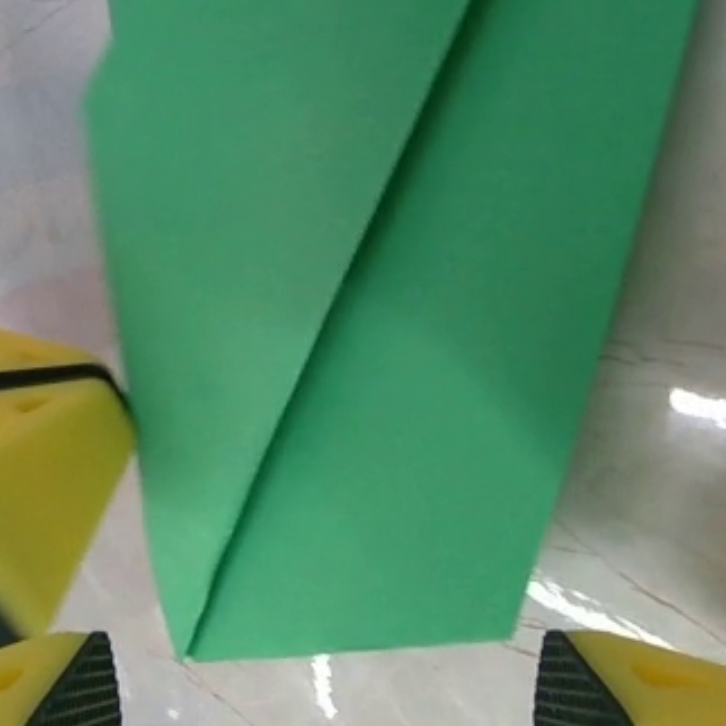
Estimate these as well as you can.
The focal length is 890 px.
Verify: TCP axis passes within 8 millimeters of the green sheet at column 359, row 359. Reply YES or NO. NO
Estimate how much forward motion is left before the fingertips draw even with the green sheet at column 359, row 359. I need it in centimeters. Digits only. 3.8
